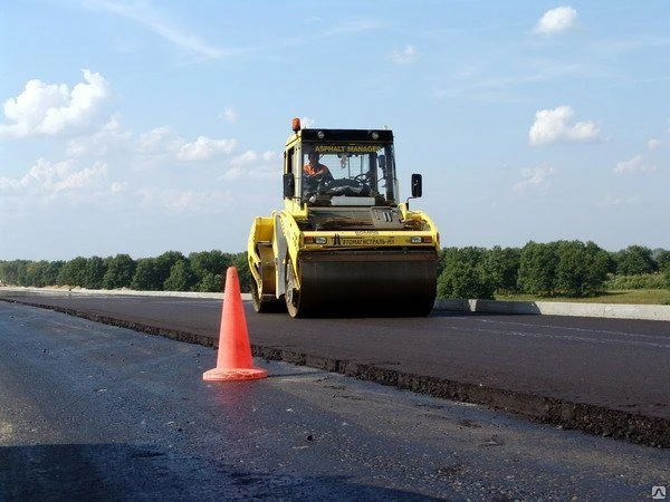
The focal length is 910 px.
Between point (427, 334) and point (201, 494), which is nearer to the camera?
point (201, 494)

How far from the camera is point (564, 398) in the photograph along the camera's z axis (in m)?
6.30

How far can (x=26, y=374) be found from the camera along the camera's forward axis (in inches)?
366

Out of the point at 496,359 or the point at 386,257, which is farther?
the point at 386,257

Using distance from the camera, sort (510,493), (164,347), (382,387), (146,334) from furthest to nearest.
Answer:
(146,334)
(164,347)
(382,387)
(510,493)

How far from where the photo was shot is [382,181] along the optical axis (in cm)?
1823

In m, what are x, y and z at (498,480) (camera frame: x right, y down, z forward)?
(0.75, 1.06, 4.20)

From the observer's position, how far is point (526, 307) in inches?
813

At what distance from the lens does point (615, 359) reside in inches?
359

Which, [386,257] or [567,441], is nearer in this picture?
[567,441]

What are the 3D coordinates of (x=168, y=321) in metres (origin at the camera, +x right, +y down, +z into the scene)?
(-3.34, 1.42, 18.19)

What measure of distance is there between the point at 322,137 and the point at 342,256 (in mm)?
2724

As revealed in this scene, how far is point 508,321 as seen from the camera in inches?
652

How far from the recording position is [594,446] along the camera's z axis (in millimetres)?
5125

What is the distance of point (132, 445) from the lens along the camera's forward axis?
5.21 meters

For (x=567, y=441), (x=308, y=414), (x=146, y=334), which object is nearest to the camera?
(x=567, y=441)

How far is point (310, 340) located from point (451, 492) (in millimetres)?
8167

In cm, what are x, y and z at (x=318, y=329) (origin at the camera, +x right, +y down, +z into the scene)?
(-26, 125, 1441)

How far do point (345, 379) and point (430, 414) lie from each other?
7.06ft

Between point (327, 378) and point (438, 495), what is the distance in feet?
14.6

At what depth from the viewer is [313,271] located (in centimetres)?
1638

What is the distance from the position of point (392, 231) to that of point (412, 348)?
20.7ft

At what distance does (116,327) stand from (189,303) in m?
16.2
